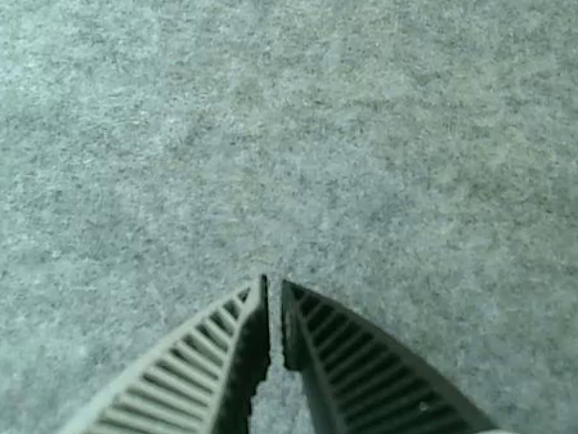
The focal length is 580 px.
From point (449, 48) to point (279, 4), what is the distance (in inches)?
2.41

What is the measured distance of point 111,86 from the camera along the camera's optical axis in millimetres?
194

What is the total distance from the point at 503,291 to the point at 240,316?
9.7 centimetres

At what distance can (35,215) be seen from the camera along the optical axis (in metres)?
0.182

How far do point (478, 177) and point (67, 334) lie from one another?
0.133 m

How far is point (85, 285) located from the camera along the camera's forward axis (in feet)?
0.582

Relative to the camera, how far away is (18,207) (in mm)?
182

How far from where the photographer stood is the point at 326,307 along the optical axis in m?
0.116

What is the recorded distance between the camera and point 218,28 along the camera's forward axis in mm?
199

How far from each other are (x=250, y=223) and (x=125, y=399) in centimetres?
9.5

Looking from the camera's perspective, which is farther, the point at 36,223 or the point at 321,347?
the point at 36,223

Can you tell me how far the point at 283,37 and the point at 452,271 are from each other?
96 millimetres

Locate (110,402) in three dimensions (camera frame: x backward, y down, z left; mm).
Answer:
(-93, 28, 27)

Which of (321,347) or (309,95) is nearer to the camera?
(321,347)

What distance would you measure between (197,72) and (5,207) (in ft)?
0.237

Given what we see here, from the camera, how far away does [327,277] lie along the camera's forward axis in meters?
0.177

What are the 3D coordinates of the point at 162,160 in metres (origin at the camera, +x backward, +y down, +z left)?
(-0.188, -0.018, 0.040)

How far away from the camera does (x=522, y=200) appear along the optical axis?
7.22 inches

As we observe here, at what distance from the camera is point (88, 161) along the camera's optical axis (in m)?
0.187

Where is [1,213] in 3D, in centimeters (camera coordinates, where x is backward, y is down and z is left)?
(-18.2, -0.1, 8.6)
